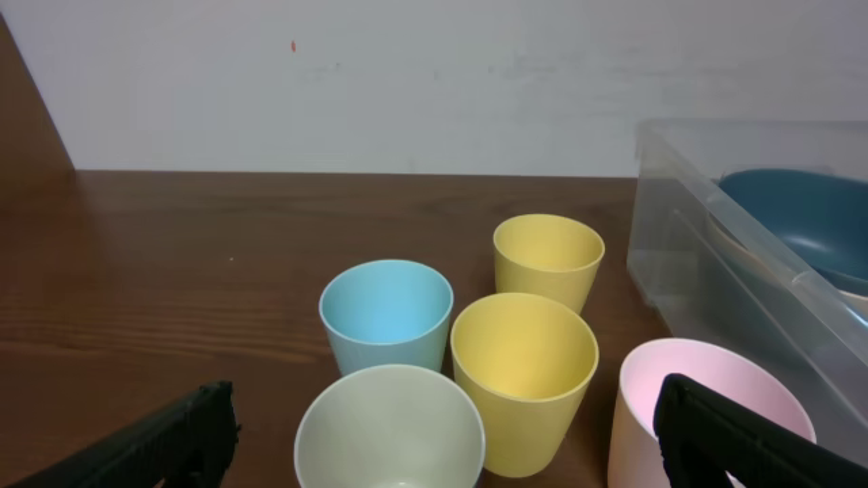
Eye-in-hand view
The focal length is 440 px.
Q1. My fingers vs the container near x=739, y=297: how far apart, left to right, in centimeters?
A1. right: 17.0 centimeters

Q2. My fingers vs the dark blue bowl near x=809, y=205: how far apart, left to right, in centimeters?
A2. right: 31.7 centimeters

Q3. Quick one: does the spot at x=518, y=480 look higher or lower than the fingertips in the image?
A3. lower

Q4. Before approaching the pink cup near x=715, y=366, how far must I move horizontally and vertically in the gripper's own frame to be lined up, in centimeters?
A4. right: 14.2 centimeters, down: 8.1 centimeters

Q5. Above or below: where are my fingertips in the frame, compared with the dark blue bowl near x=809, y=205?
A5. below

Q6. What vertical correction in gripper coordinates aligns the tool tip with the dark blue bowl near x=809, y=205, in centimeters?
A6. down: 6.1 centimeters

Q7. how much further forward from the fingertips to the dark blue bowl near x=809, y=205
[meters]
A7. 0.279 meters

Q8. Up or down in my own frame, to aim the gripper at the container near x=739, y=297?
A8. down

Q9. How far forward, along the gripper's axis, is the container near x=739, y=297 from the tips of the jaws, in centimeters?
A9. 13.6 centimeters

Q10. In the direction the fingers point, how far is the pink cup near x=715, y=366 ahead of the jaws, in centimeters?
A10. 10.2 centimeters

